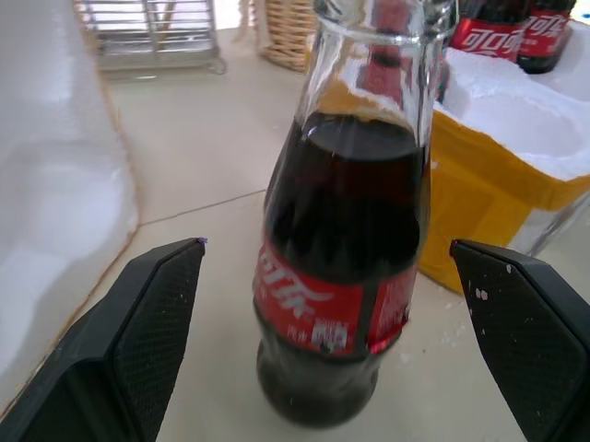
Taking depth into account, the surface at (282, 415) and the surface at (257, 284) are 0.081 metres apart.
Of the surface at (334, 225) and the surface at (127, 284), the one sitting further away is the surface at (334, 225).
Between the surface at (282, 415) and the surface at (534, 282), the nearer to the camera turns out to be the surface at (534, 282).
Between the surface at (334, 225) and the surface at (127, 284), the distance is 0.053 metres.
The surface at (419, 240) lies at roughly 0.110 metres from the camera.
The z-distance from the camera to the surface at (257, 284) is 0.131 metres.
